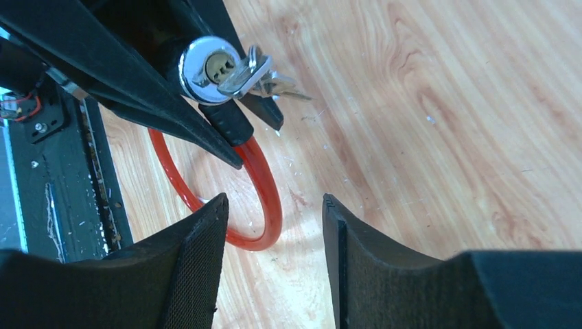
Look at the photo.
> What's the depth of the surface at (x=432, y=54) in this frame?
Roughly 0.289 meters.
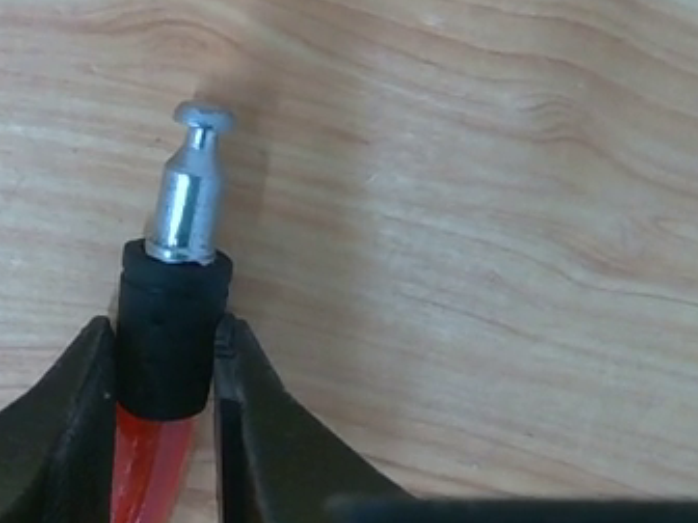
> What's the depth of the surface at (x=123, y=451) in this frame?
Roughly 0.147 meters.
